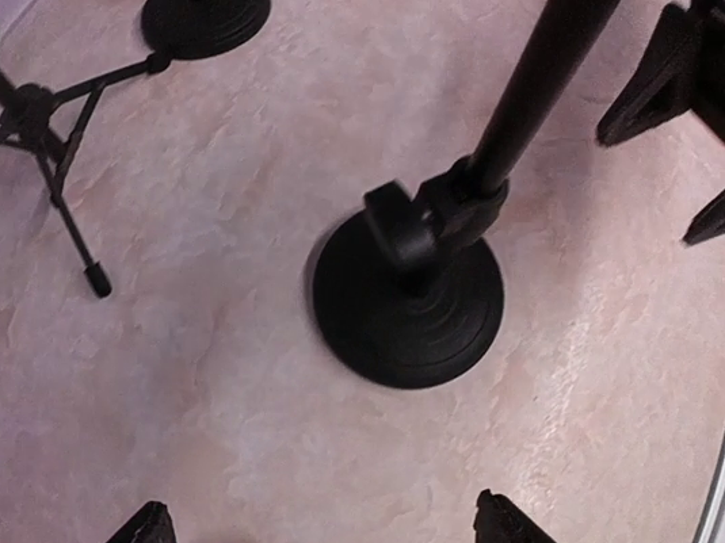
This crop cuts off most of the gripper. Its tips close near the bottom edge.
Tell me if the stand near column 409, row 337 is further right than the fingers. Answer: yep
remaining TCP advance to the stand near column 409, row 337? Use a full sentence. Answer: The stand near column 409, row 337 lies ahead of the gripper tips, along the gripper axis, by 16.0 centimeters.
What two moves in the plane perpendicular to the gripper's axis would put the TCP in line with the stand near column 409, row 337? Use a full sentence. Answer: To center the stand near column 409, row 337 on the tool axis, the gripper moves 4.9 centimeters right and 5.3 centimeters down.
